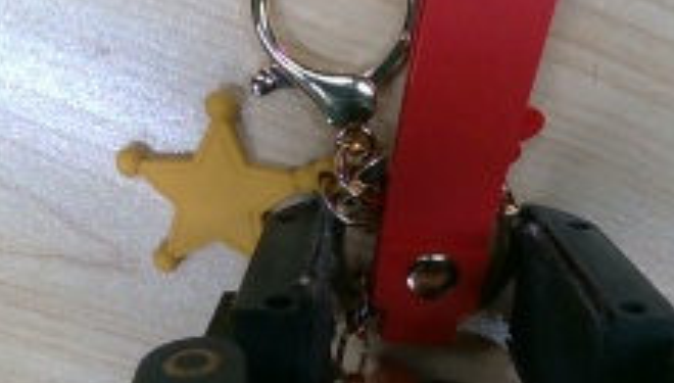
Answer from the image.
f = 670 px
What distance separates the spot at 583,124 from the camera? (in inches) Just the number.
3.9

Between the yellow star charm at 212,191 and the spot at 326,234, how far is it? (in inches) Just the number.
1.0

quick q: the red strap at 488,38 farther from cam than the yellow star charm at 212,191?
no

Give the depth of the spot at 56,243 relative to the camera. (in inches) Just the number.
4.3

